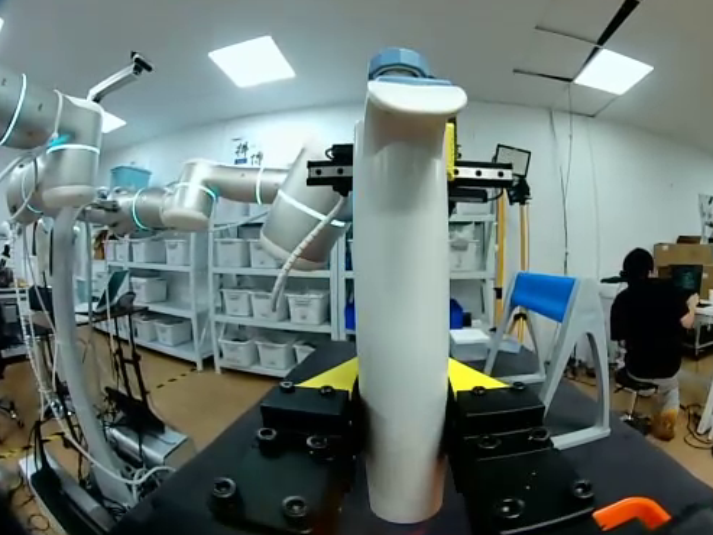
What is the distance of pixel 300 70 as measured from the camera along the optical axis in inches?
86.72

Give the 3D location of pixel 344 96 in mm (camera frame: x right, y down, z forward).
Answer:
(-165, -1662, 2657)

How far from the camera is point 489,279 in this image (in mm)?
2484

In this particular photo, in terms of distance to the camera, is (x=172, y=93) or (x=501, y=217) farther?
(x=172, y=93)

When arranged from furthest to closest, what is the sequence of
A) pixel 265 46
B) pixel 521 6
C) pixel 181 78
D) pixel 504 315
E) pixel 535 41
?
pixel 181 78 > pixel 265 46 > pixel 535 41 > pixel 521 6 > pixel 504 315

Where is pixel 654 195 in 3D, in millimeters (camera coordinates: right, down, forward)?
(3304, -768, 2118)

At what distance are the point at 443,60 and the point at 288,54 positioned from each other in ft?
4.088

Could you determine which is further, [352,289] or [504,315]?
[352,289]

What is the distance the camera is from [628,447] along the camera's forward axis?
0.835ft

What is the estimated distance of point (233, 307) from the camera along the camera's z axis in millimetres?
2541

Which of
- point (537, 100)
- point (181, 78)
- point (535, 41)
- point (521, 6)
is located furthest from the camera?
point (537, 100)

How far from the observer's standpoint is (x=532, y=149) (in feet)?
7.966

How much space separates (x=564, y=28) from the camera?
1.208m

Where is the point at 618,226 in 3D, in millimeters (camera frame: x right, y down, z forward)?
(2661, -392, 2261)

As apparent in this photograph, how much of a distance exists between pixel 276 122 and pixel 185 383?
8.787ft

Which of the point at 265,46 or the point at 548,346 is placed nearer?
the point at 265,46

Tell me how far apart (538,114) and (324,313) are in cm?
279.5

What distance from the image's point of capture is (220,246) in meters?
2.478

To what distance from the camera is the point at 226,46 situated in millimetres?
1757

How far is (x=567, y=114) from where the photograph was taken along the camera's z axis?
7.619 ft

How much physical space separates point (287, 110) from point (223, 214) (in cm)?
133.9

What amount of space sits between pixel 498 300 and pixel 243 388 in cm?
208.2

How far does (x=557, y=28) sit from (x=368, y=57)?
4.840 ft
